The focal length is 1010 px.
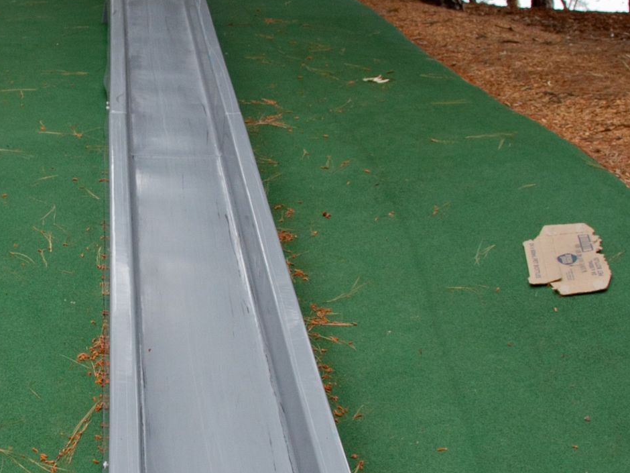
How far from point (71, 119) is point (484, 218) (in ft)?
9.93

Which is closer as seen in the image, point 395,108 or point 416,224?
point 416,224

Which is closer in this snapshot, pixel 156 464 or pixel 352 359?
pixel 156 464

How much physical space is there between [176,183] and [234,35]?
14.3ft

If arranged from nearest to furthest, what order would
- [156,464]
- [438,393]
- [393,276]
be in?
[156,464], [438,393], [393,276]

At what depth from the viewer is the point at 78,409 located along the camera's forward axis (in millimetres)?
4177

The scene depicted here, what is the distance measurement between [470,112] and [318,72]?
5.24 ft

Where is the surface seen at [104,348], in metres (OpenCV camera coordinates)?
(-0.97, 0.52, 4.59)

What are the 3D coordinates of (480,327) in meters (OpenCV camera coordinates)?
(0.82, 0.46, 5.15)

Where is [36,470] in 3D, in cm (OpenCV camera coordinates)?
(-108, 91, 380)

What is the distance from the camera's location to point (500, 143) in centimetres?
722

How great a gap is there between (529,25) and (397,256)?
27.2ft

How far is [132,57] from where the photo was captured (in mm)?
7891

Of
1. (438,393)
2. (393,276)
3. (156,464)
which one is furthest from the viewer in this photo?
(393,276)

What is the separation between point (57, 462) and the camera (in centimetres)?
386

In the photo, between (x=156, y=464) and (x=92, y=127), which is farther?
(x=92, y=127)

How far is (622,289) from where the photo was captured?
5443mm

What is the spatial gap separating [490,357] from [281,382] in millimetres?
1144

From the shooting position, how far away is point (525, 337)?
5.08m

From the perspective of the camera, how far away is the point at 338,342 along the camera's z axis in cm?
498

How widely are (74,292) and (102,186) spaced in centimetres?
130

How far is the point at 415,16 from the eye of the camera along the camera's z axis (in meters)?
12.7

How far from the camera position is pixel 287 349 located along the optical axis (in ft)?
14.1
